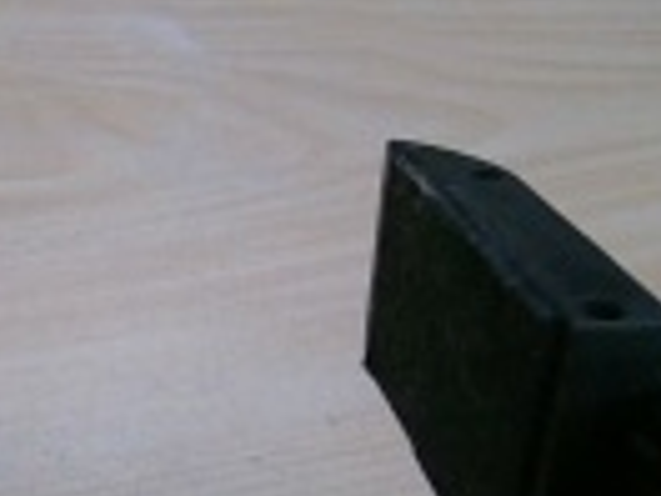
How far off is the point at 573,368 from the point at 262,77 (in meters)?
0.199

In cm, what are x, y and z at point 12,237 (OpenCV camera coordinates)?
(-6.3, -0.2, 20.9)

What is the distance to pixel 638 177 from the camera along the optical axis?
1.025 feet

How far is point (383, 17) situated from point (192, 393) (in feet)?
0.481

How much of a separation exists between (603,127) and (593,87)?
1.7cm

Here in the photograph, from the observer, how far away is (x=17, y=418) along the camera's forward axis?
0.609 feet

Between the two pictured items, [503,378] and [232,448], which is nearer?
[503,378]

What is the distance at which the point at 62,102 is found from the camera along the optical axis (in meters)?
0.238

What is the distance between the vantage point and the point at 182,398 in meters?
0.204

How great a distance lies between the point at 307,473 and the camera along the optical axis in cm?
20.6

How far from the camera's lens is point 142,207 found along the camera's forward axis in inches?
9.01

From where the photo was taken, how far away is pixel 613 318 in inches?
3.39

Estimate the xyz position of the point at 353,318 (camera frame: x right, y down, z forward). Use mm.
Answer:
(4, 15, 235)

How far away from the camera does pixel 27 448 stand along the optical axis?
7.19 inches

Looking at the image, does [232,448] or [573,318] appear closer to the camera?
[573,318]

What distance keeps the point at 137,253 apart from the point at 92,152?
0.028m

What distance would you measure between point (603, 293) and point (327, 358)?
14.1 centimetres

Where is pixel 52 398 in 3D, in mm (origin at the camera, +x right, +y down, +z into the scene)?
(-50, 27, 191)

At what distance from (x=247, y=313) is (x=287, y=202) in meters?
0.035

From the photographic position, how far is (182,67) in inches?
10.34
